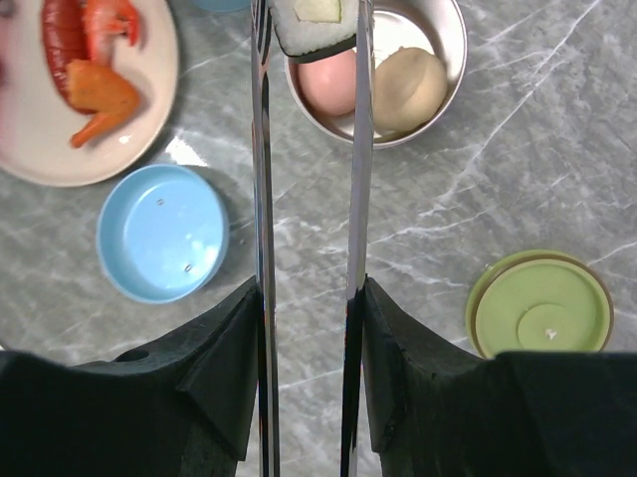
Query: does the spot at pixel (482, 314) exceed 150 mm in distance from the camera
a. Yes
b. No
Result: a.
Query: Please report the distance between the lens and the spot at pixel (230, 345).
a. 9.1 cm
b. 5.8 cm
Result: a.
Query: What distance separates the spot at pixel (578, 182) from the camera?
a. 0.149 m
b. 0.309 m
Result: b.
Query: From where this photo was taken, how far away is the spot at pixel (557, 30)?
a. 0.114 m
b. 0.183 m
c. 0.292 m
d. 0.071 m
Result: c.
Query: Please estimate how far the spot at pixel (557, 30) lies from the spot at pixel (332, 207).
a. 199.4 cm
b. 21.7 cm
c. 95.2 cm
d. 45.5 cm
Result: b.
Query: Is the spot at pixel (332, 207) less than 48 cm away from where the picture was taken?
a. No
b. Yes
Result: b.
